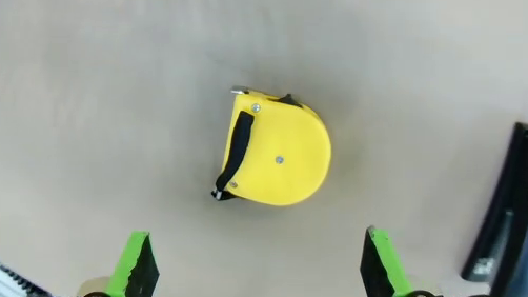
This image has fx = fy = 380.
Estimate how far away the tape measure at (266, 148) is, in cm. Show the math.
Real size ≈ 5.6 cm
Opposite edges: (226, 143), (330, 157)
Size in pixels = √((330 - 226)² + (157 - 143)²) = 105 px
Distance = focal length × real size / size in pixels = 380 × 5.6 / 105 = 20.3 cm
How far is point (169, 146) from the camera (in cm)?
22.8
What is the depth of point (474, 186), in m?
0.219
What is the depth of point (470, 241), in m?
0.229
